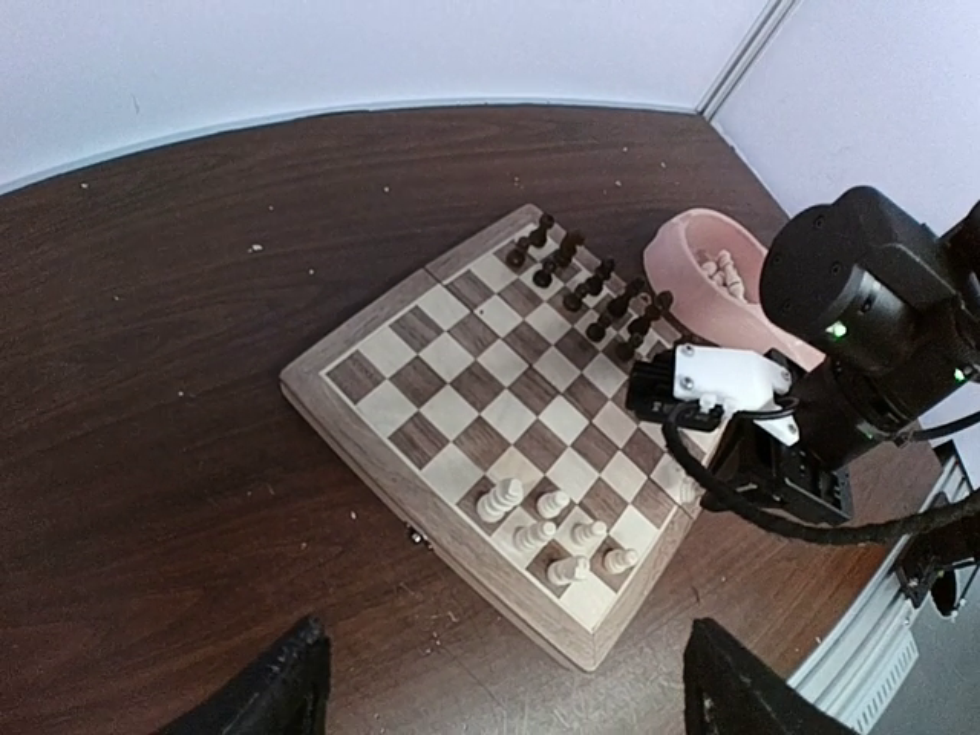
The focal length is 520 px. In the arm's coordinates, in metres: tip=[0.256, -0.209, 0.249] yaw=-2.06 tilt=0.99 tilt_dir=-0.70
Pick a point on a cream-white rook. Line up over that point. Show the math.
Cream-white rook: at (506, 496)
Going straight down, the gripper lands at: (397, 650)
Offset right in the picture ≈ 0.050 m
Offset up in the picture ≈ 0.089 m
Picture right, in the arm's axes = (cos(yaw), sin(yaw)) = (cos(-2.06), sin(-2.06)) = (-0.470, -0.883)
Picture up, in the arm's axes = (-sin(yaw), cos(yaw)) = (0.883, -0.470)
Move = offset right × picture right + offset up × picture up = 0.050 × (-0.470, -0.883) + 0.089 × (0.883, -0.470) = (0.055, -0.086) m
New position = tip + move = (0.256, -0.209) + (0.055, -0.086) = (0.311, -0.295) m
Length of the move = √(0.055² + (-0.086)²) = 0.102 m
Lined up before moving (within 0.02 m)? 0.102 ≥ 0.02, so no
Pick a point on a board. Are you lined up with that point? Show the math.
Board: at (464, 383)
Going straight down, the gripper lands at: (397, 650)
Offset right in the picture ≈ 0.031 m
Offset up in the picture ≈ 0.181 m
Picture right, in the arm's axes = (cos(yaw), sin(yaw)) = (cos(-2.06), sin(-2.06)) = (-0.470, -0.883)
Picture up, in the arm's axes = (-sin(yaw), cos(yaw)) = (0.883, -0.470)
Move = offset right × picture right + offset up × picture up = 0.031 × (-0.470, -0.883) + 0.181 × (0.883, -0.470) = (0.145, -0.112) m
New position = tip + move = (0.256, -0.209) + (0.145, -0.112) = (0.401, -0.321) m
Length of the move = √(0.145² + (-0.112)²) = 0.183 m
Lined up (within 0.02 m)? 0.183 ≥ 0.02, so no
